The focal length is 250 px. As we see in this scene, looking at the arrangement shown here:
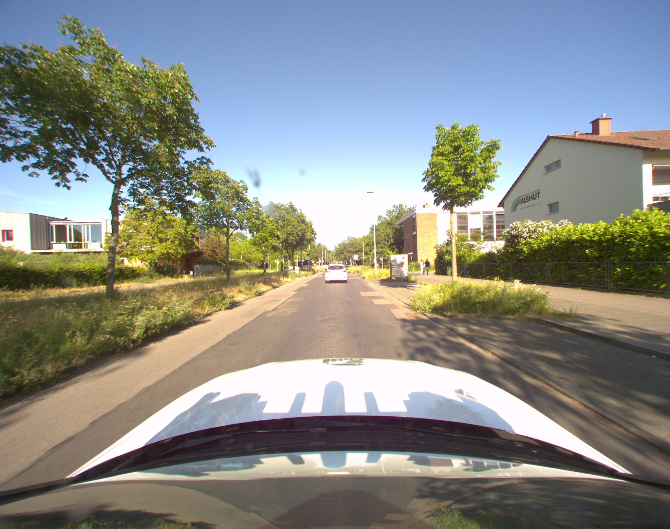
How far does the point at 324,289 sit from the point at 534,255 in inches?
427

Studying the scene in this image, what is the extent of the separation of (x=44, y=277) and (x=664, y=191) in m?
33.1

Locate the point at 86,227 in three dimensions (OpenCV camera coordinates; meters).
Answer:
(-31.30, -4.28, 30.97)

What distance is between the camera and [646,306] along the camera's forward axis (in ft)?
20.5

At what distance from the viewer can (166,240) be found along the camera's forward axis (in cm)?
2281

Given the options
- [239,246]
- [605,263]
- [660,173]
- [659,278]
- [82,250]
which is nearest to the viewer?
[659,278]

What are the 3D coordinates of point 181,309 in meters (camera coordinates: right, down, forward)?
(-4.05, 1.17, 6.43)

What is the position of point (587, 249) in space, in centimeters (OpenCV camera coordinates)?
(955, -52, 965)

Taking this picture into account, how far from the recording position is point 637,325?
4862 millimetres

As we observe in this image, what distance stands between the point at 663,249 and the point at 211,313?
1430cm

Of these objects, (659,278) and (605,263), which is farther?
(605,263)

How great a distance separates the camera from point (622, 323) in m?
4.98

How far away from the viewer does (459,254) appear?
20631 mm

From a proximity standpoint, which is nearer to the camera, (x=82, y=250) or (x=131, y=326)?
(x=131, y=326)

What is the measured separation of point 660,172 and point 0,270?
107ft

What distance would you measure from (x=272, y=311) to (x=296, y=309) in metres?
0.79

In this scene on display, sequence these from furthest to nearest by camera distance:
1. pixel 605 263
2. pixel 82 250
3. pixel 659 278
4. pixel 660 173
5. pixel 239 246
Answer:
pixel 239 246, pixel 82 250, pixel 660 173, pixel 605 263, pixel 659 278

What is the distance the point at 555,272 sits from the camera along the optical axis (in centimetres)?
1121

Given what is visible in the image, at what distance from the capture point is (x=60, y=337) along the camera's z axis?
14.0 ft

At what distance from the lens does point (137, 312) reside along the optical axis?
5752 mm

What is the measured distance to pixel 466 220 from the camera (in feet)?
138

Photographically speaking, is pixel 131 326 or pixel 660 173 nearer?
pixel 131 326

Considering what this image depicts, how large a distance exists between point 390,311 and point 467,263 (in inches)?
524
